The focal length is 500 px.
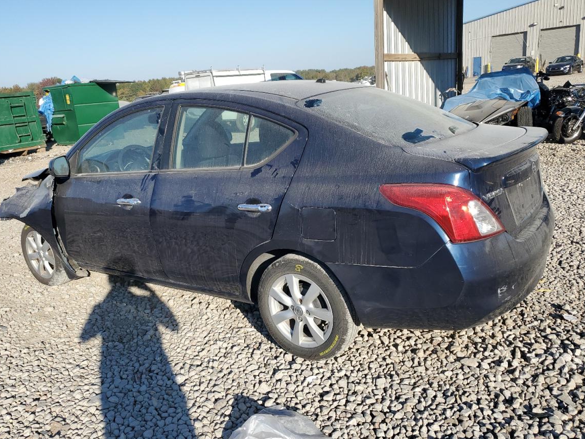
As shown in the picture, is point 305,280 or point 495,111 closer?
point 305,280

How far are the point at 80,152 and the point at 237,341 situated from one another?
7.03ft

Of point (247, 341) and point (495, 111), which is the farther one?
point (495, 111)

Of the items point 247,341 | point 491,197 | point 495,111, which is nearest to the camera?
point 491,197

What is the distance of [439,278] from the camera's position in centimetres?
257

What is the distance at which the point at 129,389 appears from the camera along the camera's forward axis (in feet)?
10.3

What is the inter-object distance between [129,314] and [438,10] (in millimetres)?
11975

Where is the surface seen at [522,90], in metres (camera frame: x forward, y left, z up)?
(10.26, -4.73, 2.65)

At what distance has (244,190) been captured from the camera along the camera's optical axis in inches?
124

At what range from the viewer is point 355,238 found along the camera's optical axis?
273 cm

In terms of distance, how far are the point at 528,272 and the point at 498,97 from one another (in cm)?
861

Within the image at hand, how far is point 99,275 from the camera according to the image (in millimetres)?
5152

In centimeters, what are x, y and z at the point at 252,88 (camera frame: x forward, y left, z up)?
(359, 29, 95)

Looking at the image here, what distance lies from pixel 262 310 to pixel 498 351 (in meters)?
1.52

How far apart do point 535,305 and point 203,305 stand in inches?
102

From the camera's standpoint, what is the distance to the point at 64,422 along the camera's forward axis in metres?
2.86

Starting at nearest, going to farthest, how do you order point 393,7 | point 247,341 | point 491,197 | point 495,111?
point 491,197
point 247,341
point 495,111
point 393,7

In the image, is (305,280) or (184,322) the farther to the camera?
(184,322)

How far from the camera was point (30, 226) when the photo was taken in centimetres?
479

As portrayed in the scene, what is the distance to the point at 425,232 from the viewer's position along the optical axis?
2540 mm

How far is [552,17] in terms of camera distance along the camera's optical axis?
150 feet

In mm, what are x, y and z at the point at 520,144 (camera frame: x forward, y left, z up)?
(2953, -1351, 444)

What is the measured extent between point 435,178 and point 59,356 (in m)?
2.92
